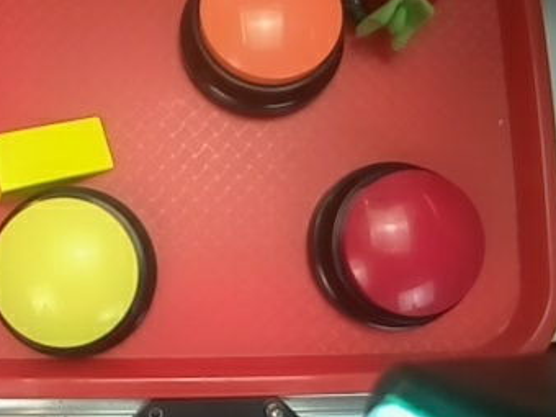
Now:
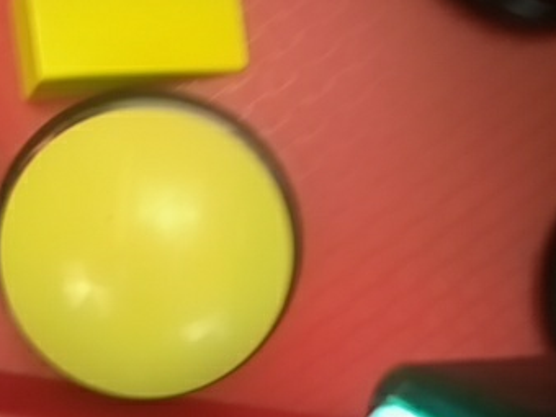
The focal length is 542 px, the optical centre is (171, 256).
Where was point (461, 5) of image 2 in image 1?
[230, 111]
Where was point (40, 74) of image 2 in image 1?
[1, 189]
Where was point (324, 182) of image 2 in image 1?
[167, 222]
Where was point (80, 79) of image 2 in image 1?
[21, 189]
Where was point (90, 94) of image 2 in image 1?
[30, 194]
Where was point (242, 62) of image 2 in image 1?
[110, 165]
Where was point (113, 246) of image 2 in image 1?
[45, 270]
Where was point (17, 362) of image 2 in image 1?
[10, 351]
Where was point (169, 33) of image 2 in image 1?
[65, 158]
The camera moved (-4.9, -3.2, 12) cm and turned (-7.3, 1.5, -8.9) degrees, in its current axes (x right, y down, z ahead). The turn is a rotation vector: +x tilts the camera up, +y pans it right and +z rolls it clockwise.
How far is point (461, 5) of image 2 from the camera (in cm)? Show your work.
In image 1: (230, 111)
Lens distortion: too large to triangulate
Depth ~ 15.6 cm
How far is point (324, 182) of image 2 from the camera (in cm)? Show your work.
In image 1: (167, 222)
Lens distortion: small
With the camera's turn undone = (167, 222) rotated by (7.3, -1.5, 8.9) degrees = (163, 151)
Shift in x = 163 - 324 = -161 px
Pixels from centre = 163 - 171 = -8 px
Depth = (focal length * move right - pixels from centre * move ahead) / shift = (542 * (-4.9) - (-8) * 12) / (-161) = (-2655.8 - (-96)) / (-161) = -2559.8 / (-161) = 15.9 cm
